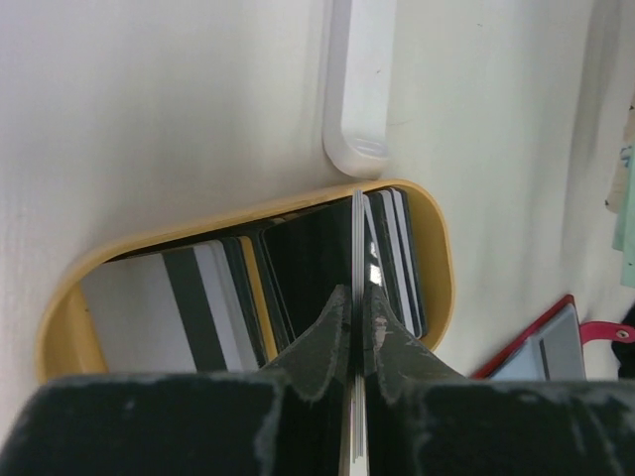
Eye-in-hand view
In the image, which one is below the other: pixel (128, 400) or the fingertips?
Pixel (128, 400) appears below the fingertips in the image.

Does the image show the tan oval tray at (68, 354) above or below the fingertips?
The tan oval tray at (68, 354) appears below the fingertips in the image.

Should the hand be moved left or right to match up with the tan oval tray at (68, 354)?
To center on the tan oval tray at (68, 354), the arm must translate left.

